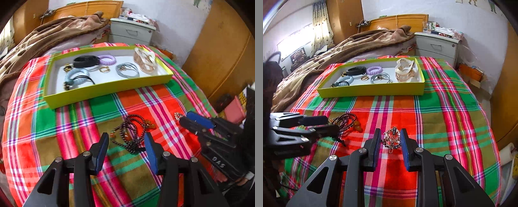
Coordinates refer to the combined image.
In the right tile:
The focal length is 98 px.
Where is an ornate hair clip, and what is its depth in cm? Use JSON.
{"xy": [392, 138], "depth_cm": 12.6}
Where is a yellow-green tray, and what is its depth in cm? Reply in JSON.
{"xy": [371, 92], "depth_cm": 20.7}
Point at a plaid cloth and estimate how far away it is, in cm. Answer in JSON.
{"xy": [438, 120], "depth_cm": 15.6}
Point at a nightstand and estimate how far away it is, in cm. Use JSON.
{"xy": [436, 46], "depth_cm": 64.6}
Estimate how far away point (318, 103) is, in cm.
22.2
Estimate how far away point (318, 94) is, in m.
0.256
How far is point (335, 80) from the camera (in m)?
0.293
